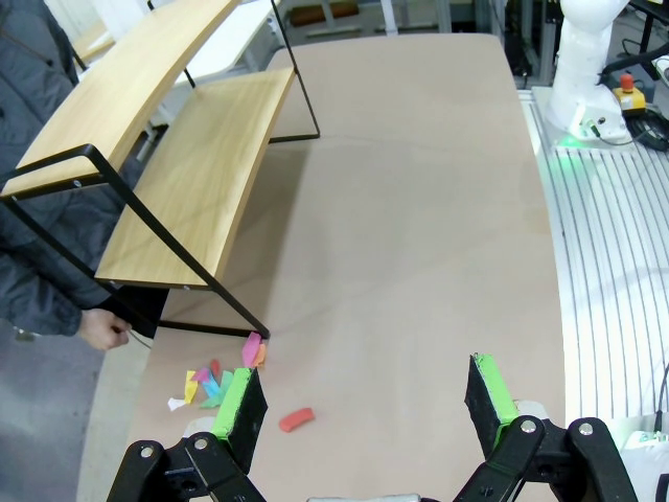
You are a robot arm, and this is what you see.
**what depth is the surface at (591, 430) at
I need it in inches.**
About 3.1 in from the camera.

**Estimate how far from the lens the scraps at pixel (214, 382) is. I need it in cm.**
49.3 cm.

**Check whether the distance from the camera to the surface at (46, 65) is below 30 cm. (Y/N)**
N

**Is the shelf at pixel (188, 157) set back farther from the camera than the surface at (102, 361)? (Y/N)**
N

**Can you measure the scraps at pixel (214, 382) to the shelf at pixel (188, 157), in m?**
That's roughly 0.323 m.

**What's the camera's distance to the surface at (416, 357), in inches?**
18.0 in, roughly.

